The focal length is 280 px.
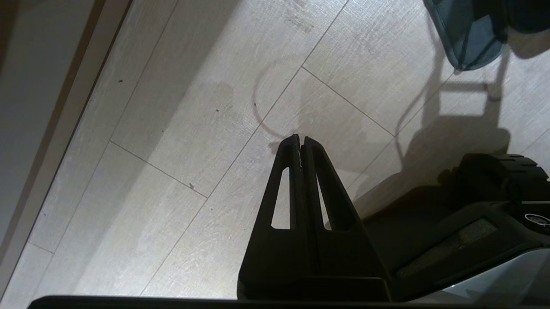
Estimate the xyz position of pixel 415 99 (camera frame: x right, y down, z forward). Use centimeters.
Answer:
(21.6, -8.9, 42.8)

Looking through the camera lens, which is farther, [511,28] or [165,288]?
[165,288]

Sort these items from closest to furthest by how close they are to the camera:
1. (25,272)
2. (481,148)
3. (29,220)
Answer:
(481,148), (29,220), (25,272)

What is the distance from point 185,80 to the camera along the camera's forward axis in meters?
0.423

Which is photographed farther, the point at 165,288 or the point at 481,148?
the point at 165,288

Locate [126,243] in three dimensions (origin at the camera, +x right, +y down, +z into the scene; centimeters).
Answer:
(-29.1, 17.0, 54.7)

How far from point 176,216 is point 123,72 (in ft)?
0.854

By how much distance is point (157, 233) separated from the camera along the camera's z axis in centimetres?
53.4

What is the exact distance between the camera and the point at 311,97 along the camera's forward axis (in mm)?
430

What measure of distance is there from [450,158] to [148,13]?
51.6 centimetres

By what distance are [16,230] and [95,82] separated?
36.6 centimetres

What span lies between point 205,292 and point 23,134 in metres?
0.430

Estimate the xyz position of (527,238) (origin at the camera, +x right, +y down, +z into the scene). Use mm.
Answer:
(225, 73, 246)

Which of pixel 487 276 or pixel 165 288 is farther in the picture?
pixel 165 288

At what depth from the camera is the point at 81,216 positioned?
20.73 inches

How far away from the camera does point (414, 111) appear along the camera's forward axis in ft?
1.428

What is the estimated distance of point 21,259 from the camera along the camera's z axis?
0.578 meters

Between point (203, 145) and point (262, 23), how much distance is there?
0.208 m

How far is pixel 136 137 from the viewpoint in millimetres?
459

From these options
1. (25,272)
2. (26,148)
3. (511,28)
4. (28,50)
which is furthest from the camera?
(25,272)

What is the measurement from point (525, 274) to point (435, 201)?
22.9cm

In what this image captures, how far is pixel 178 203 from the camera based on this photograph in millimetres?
506

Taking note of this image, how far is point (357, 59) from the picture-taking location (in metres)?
0.408
